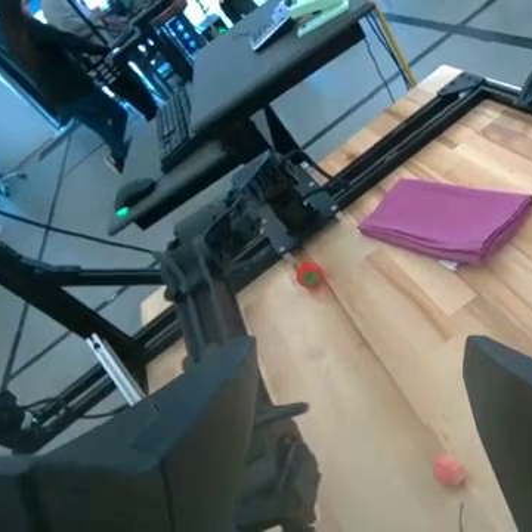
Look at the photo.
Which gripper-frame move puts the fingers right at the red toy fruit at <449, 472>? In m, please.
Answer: Right: 0.101 metres / down: 0.265 metres / forward: 0.237 metres
